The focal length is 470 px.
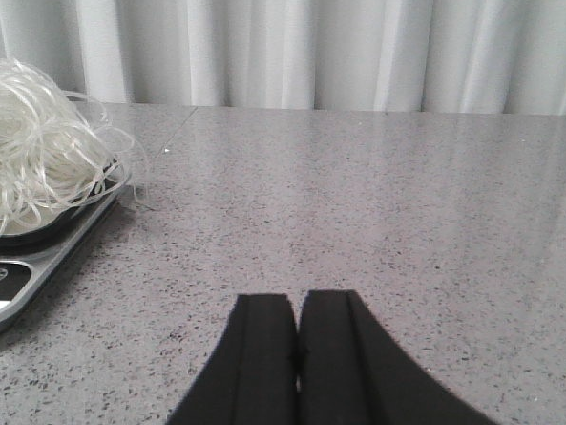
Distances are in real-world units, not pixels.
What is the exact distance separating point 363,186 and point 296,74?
0.30 m

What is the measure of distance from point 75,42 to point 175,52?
14.6 cm

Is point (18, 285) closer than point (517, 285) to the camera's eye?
Yes

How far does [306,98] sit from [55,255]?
486 mm

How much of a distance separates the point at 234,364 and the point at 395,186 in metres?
0.37

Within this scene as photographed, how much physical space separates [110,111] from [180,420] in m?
0.62

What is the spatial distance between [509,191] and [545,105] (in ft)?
1.16

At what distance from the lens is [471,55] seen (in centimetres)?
66.1

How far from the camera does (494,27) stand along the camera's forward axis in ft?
2.10

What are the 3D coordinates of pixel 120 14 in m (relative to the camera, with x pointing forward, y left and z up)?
(0.638, 0.220, 0.268)

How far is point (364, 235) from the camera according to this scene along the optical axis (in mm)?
346

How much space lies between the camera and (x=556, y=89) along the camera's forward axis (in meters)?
0.68

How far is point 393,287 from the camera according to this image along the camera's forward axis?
0.948 feet

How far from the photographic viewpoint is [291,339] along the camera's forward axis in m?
0.09

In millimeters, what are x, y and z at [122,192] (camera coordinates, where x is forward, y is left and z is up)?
(401, 136, 17)

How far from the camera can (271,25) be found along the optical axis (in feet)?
2.16

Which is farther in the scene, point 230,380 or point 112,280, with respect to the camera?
point 112,280

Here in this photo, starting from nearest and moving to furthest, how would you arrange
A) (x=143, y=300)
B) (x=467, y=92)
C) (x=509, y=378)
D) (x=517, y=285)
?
(x=509, y=378) → (x=143, y=300) → (x=517, y=285) → (x=467, y=92)

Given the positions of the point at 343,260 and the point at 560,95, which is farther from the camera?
the point at 560,95

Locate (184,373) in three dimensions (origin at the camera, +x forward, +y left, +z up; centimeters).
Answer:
(22.5, 4.6, -7.6)

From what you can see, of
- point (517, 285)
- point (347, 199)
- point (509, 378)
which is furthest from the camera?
point (347, 199)

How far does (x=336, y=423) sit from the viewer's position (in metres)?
0.07

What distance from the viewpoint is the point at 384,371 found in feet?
0.26
